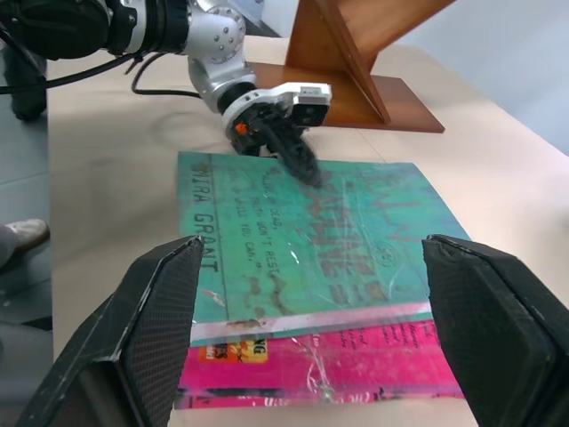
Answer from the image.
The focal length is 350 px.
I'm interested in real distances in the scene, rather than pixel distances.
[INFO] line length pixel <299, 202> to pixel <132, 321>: 0.25 metres
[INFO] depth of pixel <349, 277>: 0.26 metres
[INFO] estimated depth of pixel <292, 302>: 0.24 metres
